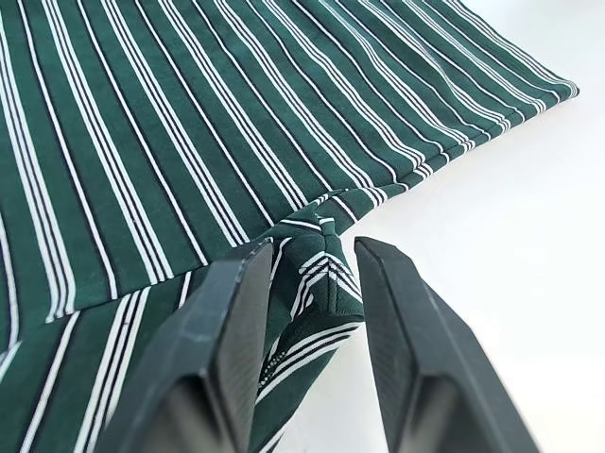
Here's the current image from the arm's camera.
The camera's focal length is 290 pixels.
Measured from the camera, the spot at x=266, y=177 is 15.8 cm away.
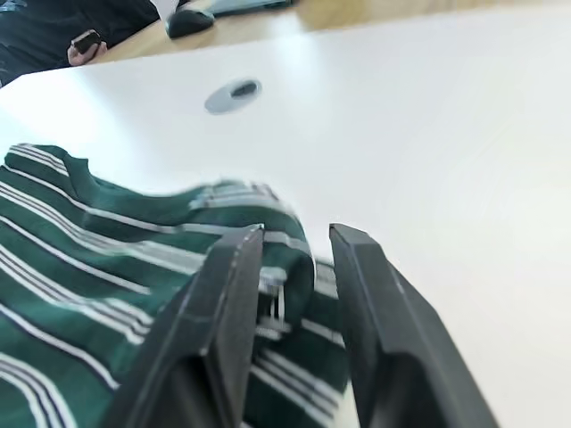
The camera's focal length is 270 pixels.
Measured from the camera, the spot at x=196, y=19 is 52.4 cm away.
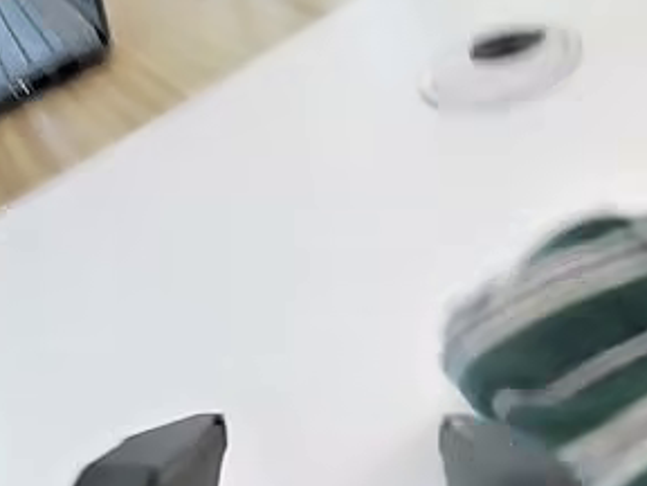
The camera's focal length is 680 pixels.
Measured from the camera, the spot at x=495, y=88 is 28.5 cm away.
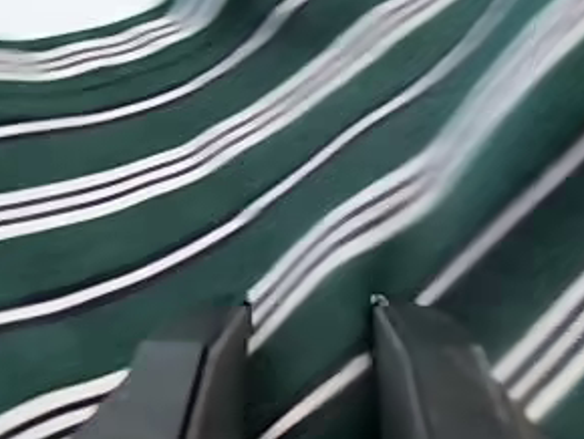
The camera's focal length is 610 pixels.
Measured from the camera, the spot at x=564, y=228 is 8.9 cm away.
